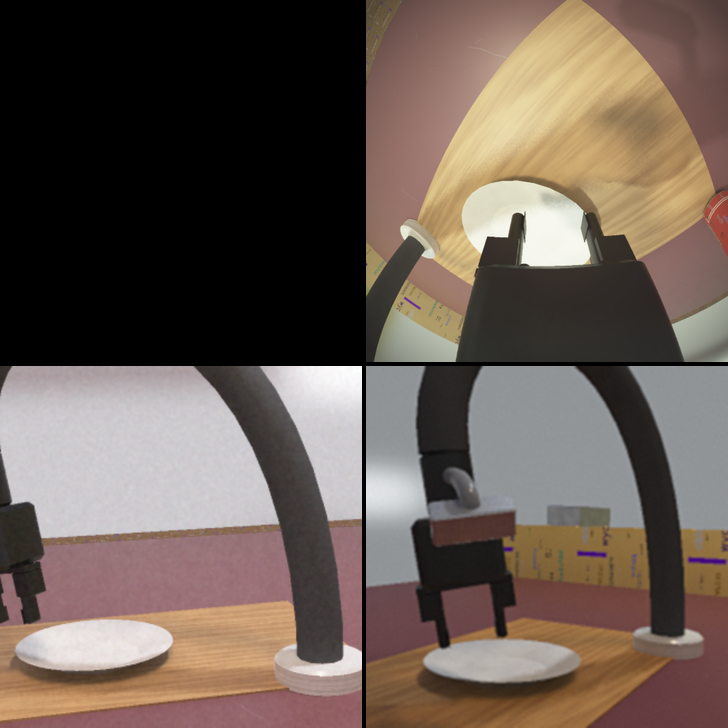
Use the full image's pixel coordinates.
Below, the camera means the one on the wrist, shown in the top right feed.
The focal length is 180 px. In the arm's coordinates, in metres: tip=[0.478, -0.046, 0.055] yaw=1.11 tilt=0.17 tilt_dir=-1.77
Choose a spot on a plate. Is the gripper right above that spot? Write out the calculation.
Plate: pixel (543, 222)
Where the gripper would land: (558, 193)
Offset right in the picture: about -0.016 m
Offset up in the picture: about -0.049 m
Picture right, in the arm's axes = (cos(yaw), sin(yaw)) = (cos(1.11), sin(1.11)) = (0.445, 0.896)
Picture up, in the arm's axes = (-sin(yaw), cos(yaw)) = (-0.896, 0.445)
Move = offset right * picture right + offset up * picture up = -0.016 * (0.445, 0.896) + (-0.049) * (-0.896, 0.445) = (0.037, -0.036) m
New position = tip + move = (0.478, -0.046) + (0.037, -0.036) = (0.515, -0.082) m
Distance to move = sqrt(0.037^2 + (-0.036)^2) = 0.052 m
Lined up (within 0.02 m)? 0.052 >= 0.02, so no
